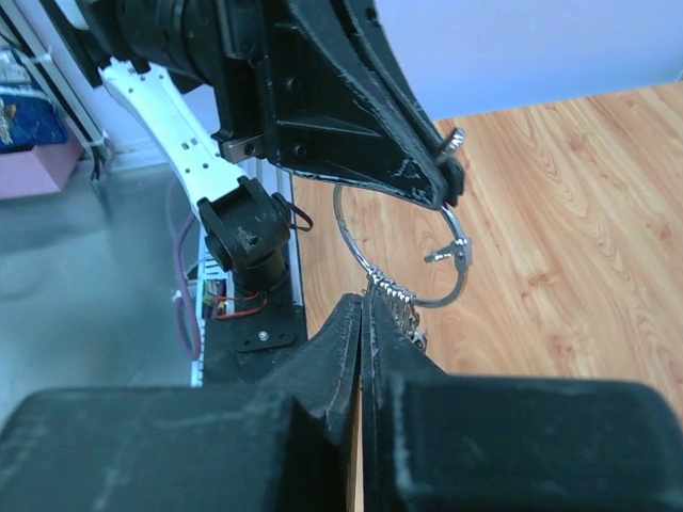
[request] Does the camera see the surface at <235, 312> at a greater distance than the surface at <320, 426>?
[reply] yes
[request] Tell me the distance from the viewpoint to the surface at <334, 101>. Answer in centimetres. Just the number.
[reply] 18.9
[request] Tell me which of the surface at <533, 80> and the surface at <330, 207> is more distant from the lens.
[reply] surface at <533, 80>
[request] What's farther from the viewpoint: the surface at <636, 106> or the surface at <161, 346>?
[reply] surface at <636, 106>
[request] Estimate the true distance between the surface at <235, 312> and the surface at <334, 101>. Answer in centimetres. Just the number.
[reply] 39.9
